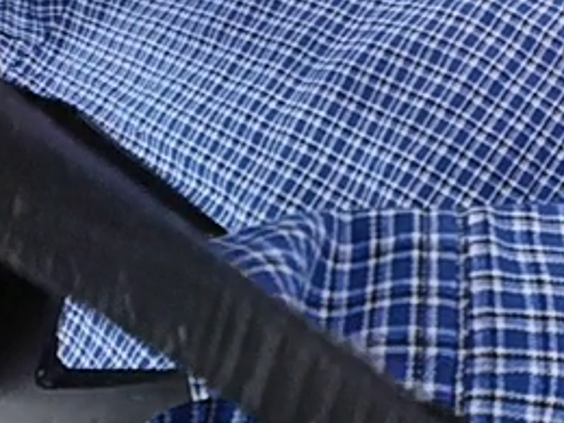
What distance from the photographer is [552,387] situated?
113mm

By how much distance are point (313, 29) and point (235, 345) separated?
204mm

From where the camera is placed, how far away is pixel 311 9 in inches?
10.12

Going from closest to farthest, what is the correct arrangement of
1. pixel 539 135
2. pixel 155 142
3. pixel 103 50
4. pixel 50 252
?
pixel 50 252 → pixel 539 135 → pixel 155 142 → pixel 103 50

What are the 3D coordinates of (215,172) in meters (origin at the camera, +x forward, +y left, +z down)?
(0.250, 0.022, -0.013)

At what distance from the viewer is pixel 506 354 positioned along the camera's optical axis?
113 millimetres

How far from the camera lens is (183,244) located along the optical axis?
6.2 centimetres

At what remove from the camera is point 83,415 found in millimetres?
136

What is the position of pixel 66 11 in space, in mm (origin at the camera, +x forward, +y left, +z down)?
(320, 97, -91)

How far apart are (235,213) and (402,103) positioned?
6.4cm

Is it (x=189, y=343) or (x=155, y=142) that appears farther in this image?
(x=155, y=142)

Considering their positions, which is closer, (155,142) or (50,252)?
(50,252)

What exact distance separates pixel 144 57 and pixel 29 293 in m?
0.175

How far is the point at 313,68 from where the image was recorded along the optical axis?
246mm

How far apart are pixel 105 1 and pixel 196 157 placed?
0.107 m

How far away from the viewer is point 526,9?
0.214 metres

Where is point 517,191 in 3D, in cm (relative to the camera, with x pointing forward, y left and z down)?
(19.6, -6.4, -0.6)

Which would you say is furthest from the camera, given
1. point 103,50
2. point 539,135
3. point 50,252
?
point 103,50

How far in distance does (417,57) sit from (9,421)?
15.8 centimetres

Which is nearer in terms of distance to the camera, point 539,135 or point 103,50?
point 539,135

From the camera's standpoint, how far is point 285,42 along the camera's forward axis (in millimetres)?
256

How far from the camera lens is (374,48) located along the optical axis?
23.4cm

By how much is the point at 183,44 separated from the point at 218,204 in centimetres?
7.3
